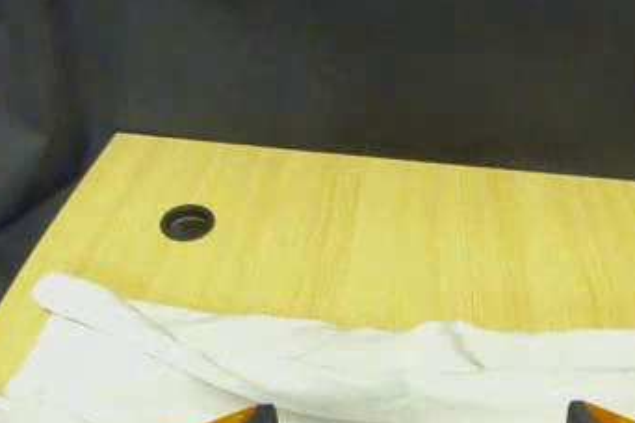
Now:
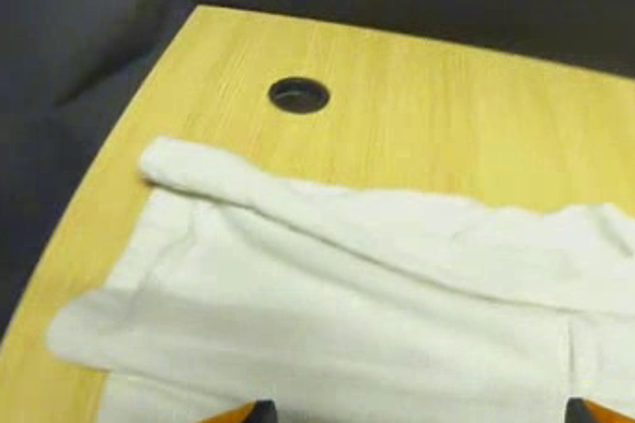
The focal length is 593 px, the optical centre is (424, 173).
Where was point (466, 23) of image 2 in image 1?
[353, 134]
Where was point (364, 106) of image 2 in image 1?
[246, 229]
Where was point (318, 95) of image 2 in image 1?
[205, 221]
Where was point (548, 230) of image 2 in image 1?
[394, 349]
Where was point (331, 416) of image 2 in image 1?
out of view
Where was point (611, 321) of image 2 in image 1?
out of view
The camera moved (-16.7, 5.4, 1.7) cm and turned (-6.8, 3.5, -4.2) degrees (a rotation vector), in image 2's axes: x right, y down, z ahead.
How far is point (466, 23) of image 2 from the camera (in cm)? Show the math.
Same point in image 1: (353, 134)
Lens distortion: too large to triangulate
Estimated depth ≈ 65.5 cm
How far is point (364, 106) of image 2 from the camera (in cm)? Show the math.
Same point in image 1: (246, 229)
Lens distortion: too large to triangulate
Estimated depth ≈ 57.4 cm
